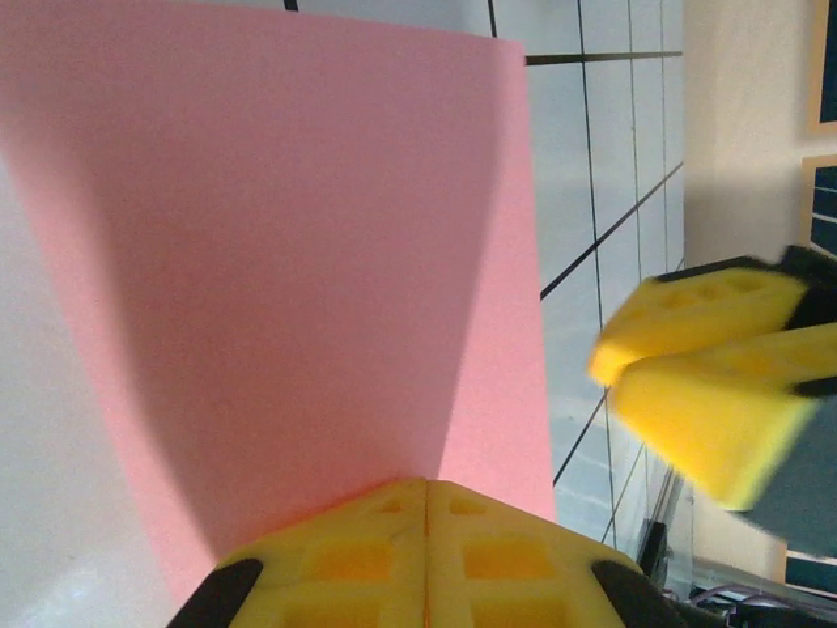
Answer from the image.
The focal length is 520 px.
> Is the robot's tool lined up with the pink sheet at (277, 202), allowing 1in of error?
No.
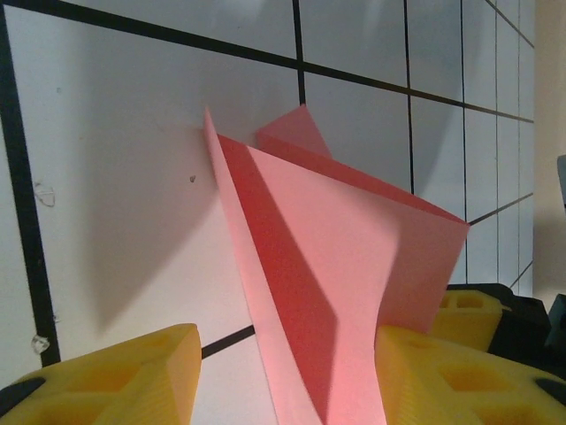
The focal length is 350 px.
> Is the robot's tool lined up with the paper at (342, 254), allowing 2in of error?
Yes.
